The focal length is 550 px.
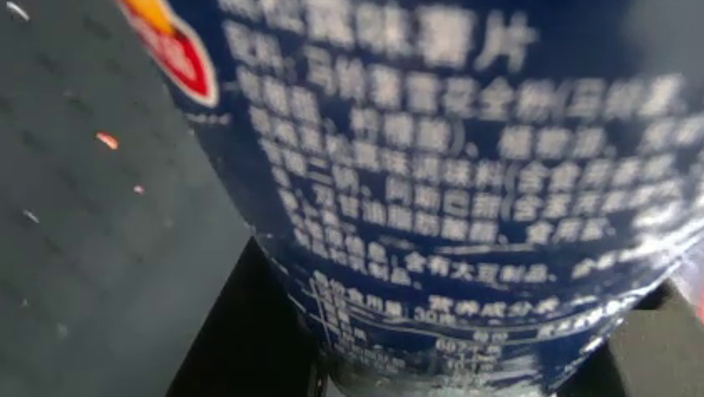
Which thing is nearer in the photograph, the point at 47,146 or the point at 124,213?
the point at 47,146

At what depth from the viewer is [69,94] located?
0.243m

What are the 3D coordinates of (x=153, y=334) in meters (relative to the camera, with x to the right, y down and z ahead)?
(-0.106, 0.072, 0.304)

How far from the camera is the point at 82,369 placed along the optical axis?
296 millimetres

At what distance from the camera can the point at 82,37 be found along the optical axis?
0.236 m

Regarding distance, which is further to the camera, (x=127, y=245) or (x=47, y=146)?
(x=127, y=245)

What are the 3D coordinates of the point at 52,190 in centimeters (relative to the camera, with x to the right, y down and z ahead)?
(-13.5, -0.4, 25.6)

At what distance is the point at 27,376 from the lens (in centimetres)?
28.7

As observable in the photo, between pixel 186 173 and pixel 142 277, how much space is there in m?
0.064

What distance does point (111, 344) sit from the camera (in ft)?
0.994

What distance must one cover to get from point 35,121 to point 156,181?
0.282 ft

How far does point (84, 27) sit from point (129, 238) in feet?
0.404

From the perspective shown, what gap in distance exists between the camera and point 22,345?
0.277 m

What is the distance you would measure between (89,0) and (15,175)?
79 mm

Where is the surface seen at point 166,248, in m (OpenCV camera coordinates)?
(-0.109, 0.029, 0.334)

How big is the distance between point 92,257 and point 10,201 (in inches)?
2.49

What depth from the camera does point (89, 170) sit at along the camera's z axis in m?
0.270

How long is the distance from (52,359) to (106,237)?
67mm

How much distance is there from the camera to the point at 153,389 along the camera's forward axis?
288 mm

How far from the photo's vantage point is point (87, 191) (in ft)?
0.899
